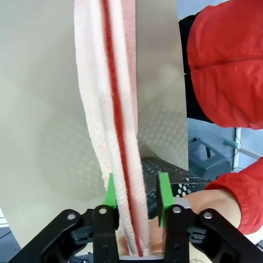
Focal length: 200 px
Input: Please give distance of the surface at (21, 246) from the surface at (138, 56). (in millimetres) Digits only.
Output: 691
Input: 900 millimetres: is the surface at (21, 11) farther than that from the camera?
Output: nope
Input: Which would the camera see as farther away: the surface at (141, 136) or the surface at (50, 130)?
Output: surface at (141, 136)
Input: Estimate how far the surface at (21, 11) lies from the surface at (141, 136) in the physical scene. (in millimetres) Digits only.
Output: 471
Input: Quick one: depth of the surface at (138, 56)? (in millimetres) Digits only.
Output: 496
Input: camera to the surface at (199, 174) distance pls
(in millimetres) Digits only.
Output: 1298
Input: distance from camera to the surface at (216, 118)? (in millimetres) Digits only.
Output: 561
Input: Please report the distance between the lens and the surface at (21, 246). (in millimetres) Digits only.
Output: 500
